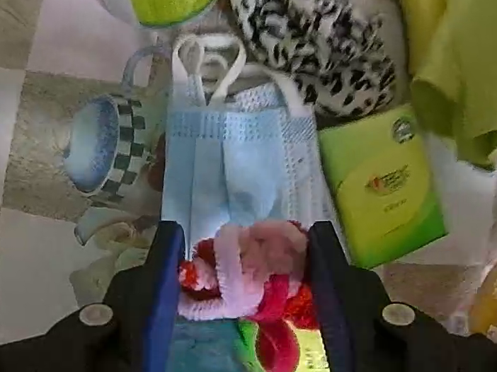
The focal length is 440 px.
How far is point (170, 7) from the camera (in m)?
0.166
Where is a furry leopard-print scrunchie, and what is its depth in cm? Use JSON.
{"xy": [307, 13], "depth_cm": 16.8}
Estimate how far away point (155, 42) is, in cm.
20.0
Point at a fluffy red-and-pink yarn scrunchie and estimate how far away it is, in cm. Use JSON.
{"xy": [247, 271], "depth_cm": 10.4}
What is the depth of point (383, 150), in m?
0.177
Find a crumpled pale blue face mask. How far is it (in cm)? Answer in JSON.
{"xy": [236, 161], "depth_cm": 17.3}
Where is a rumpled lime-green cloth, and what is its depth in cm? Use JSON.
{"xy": [477, 13], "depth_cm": 16.6}
